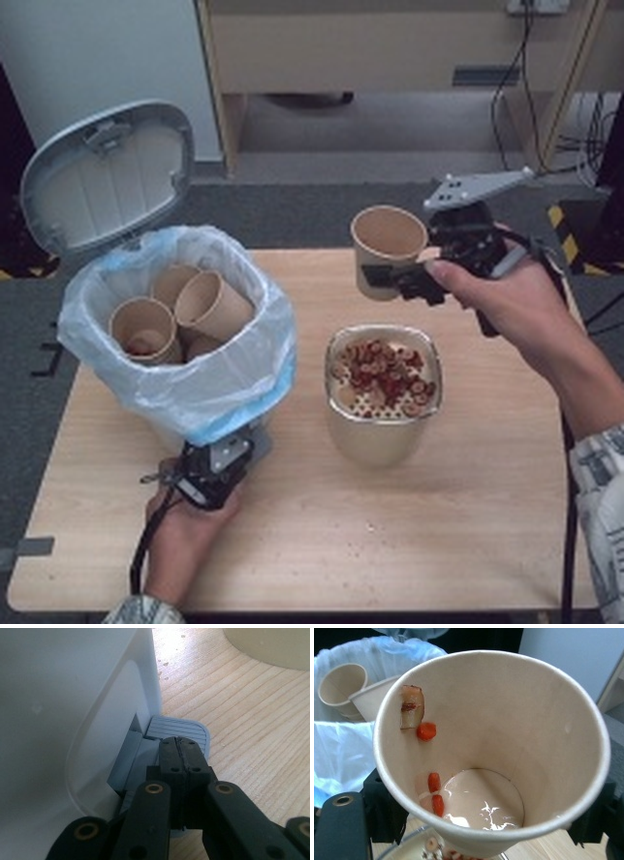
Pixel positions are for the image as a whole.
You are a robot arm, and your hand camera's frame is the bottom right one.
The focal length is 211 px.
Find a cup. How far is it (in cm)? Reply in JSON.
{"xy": [490, 748], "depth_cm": 15.8}
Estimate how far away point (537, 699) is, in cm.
9.4
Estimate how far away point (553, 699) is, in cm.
8.8
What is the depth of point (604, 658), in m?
1.24
